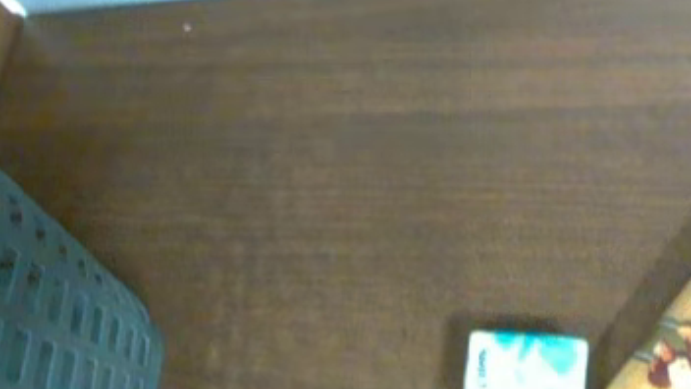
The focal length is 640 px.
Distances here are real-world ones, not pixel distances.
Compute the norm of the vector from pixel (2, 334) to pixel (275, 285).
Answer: 0.241 meters
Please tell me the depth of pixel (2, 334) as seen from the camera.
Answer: 0.294 meters
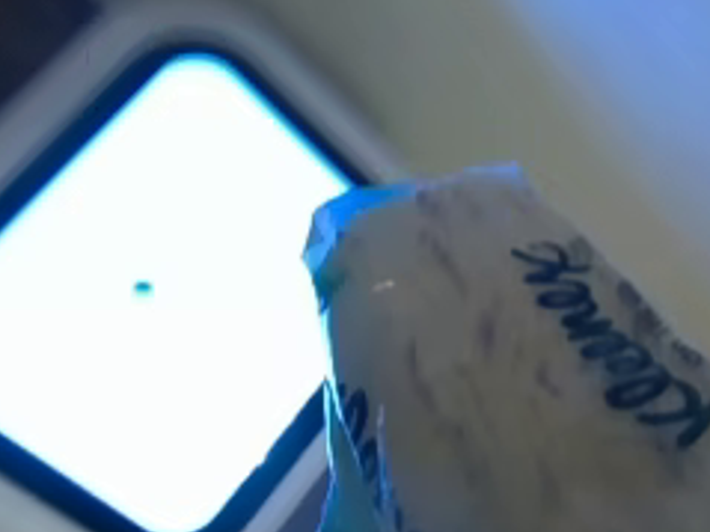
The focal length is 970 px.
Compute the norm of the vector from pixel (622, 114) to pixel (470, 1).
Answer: 0.041 meters
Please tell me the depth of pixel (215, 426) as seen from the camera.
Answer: 0.195 meters
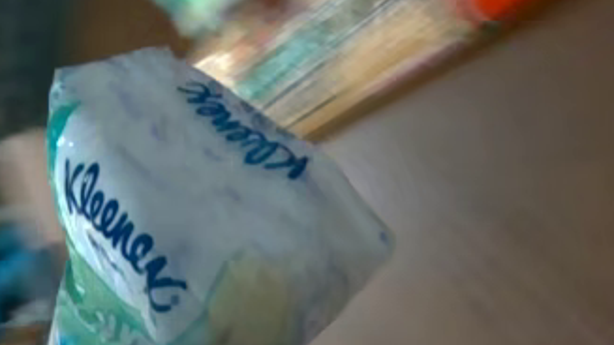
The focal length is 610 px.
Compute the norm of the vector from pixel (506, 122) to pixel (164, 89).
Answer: 0.166 meters
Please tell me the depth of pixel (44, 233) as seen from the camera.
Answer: 0.713 meters
